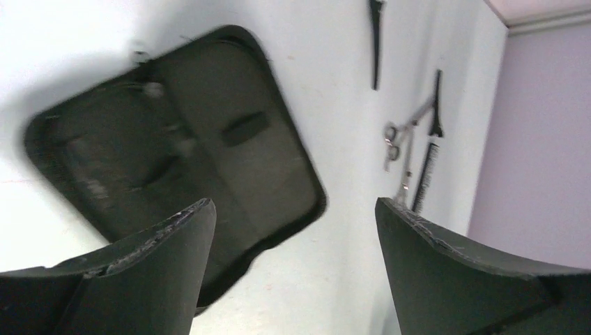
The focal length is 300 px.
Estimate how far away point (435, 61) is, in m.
0.503
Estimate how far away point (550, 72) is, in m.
0.651
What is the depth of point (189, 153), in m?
0.266
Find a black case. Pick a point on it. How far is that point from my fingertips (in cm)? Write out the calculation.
Where the fingertips would meet: pixel (294, 206), depth ≈ 14.9 cm
Black case: pixel (177, 135), depth ≈ 25.7 cm
Forward = object depth − fingertip depth = 25.7 − 14.9 = 10.8 cm
Right of the fingertips ≈ -10.2 cm
Down from the fingertips ≈ -4.7 cm
Distance = √(forward² + right² + down²) = √(10.8² + (-10.2)² + (-4.7)²) = 15.6 cm
